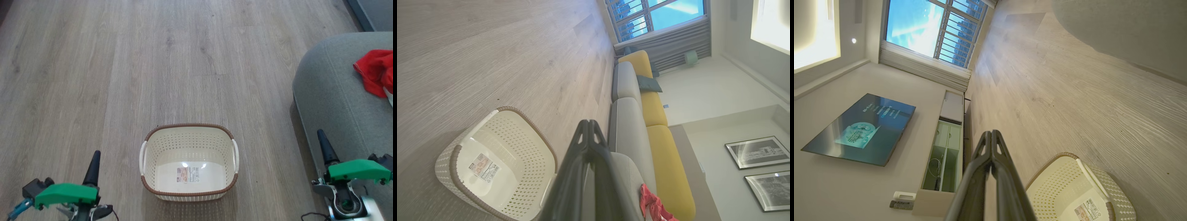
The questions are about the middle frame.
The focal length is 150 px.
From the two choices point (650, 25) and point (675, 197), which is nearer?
point (675, 197)

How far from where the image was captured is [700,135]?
2586 mm

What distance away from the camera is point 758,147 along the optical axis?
208.7 centimetres

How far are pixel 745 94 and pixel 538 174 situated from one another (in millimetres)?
3454

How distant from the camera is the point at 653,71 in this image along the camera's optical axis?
3.669m

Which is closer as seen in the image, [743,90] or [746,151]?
[746,151]

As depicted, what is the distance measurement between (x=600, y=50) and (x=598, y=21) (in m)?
0.877

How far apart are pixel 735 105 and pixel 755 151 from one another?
0.741m

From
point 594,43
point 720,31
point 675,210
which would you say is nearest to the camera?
point 675,210

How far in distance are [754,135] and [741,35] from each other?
210.6 centimetres

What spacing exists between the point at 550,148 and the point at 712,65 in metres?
4.262

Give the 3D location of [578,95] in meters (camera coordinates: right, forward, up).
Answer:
(-0.105, 1.219, 0.085)

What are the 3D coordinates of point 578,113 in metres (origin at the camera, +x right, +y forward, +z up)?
(-0.100, 1.139, -0.056)

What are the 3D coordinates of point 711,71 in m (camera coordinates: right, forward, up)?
(2.667, 3.248, 0.768)

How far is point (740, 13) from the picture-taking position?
2.811 meters

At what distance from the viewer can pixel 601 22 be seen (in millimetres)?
3078

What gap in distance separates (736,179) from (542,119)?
2697mm

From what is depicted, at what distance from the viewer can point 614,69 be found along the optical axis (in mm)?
2928

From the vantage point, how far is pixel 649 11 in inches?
143.32

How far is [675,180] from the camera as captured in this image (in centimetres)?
154.1

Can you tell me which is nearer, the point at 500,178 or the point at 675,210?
the point at 500,178

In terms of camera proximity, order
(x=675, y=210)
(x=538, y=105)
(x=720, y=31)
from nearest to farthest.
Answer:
(x=538, y=105)
(x=675, y=210)
(x=720, y=31)

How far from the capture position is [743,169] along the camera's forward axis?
78.02 inches
